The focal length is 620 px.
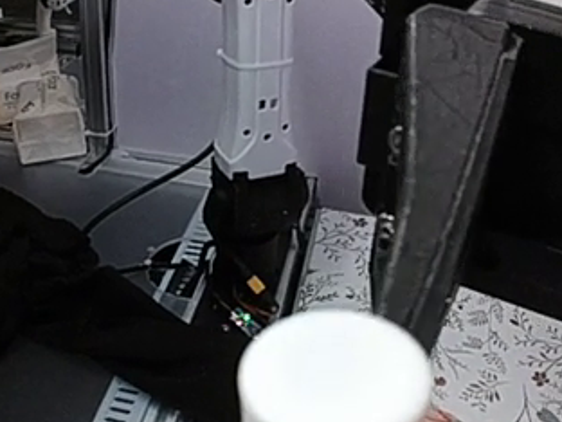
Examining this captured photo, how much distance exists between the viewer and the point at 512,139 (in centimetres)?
12.3

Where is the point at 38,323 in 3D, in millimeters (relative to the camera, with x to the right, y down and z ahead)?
(-224, 103, 533)

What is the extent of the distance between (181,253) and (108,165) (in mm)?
215

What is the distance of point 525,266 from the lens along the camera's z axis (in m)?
0.133

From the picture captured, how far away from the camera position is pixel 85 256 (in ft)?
1.999

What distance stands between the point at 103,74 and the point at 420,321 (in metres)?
0.757

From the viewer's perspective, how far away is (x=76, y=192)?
2.446ft

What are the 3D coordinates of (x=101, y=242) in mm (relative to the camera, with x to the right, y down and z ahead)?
(-201, 35, 669)

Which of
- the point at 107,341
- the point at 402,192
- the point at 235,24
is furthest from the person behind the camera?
the point at 107,341

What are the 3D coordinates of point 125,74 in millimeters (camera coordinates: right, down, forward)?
(-204, -176, 772)

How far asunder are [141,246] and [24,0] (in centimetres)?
78.7

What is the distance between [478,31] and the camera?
108mm

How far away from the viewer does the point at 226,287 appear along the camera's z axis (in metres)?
0.591

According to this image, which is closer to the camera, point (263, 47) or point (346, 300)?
point (263, 47)

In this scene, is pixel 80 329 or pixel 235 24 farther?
pixel 80 329

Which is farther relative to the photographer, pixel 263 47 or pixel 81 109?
pixel 81 109

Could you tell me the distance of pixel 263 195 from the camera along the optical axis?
1.730 feet

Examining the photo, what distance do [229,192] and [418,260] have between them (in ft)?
1.455

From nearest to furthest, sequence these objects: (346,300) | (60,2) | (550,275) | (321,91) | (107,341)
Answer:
1. (550,275)
2. (107,341)
3. (346,300)
4. (321,91)
5. (60,2)

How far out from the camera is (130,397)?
0.499 m

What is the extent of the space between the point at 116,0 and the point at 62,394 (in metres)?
0.474

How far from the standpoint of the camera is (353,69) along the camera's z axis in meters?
0.727

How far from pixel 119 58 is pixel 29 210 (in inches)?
9.20
